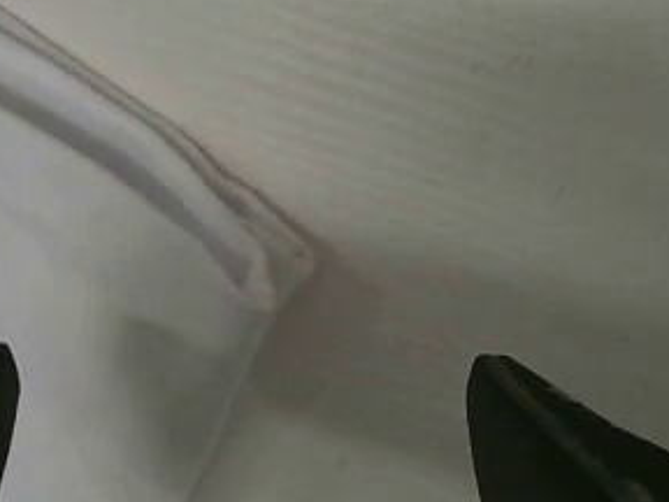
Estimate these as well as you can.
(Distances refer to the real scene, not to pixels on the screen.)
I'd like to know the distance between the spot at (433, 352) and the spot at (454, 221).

My estimate is 2.9 cm.

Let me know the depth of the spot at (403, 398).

Around 19.7 cm.

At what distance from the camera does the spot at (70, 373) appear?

Looks like 22.2 cm.

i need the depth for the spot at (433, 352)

Close to 19.1 cm.

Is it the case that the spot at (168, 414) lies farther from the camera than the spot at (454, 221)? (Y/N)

Y

